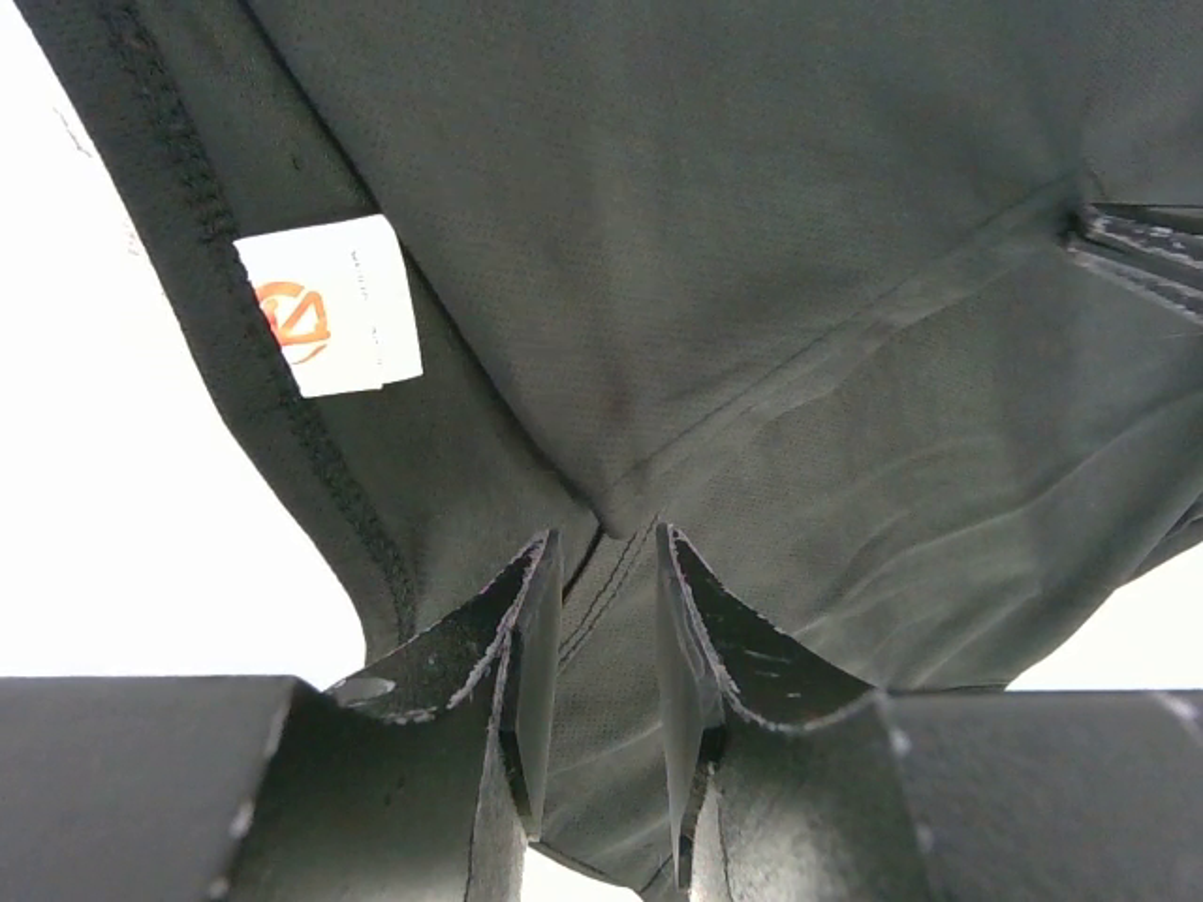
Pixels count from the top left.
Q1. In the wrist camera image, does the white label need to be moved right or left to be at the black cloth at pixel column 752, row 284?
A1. Right

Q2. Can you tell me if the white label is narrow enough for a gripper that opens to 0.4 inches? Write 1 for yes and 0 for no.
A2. 0

